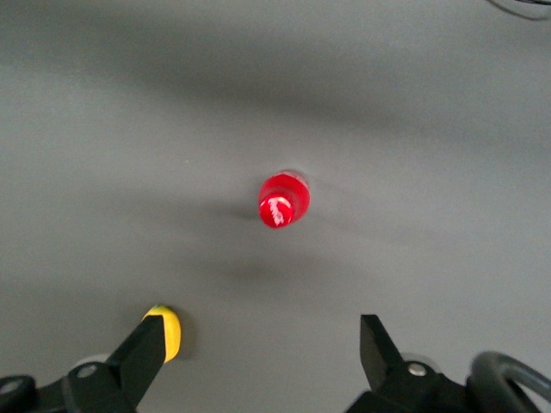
the upright coke bottle at pixel (284, 199) camera distance = 25.2 cm.
the spot at (421, 333) ↔ the upright coke bottle at pixel (284, 199) distance = 32.1 cm.
dist the spot at (173, 247) to the spot at (80, 88) = 24.1 cm.
the spot at (293, 288) distance from lens = 44.8 cm.
viewer distance to the spot at (404, 169) = 41.5 cm.
depth reading for the spot at (421, 333) = 44.4 cm.
